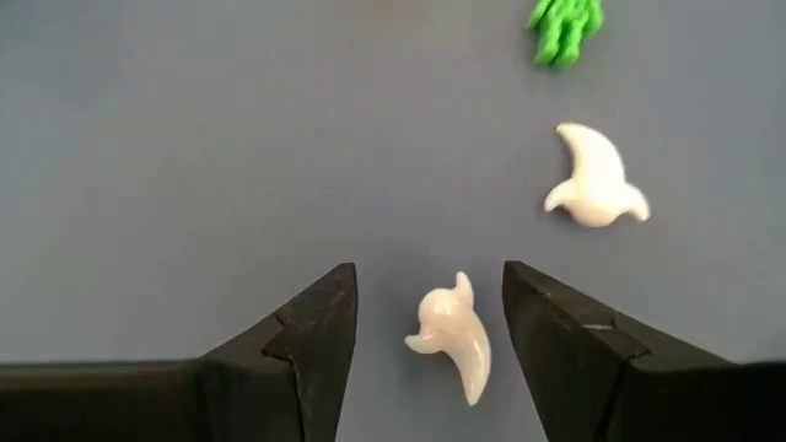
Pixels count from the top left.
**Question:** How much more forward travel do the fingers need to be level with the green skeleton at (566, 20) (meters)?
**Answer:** 0.032m in the pointing direction.

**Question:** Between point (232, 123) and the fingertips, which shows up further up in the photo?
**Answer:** Point (232, 123) is further up in the photo.

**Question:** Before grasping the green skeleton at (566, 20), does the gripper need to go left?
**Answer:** no

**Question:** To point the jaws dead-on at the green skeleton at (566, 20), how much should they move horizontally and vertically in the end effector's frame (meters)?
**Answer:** It's 0.041m right and 0.070m up in the gripper's frame.

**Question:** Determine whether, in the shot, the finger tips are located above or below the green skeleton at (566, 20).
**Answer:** In the shot, the finger tips are below the green skeleton at (566, 20).

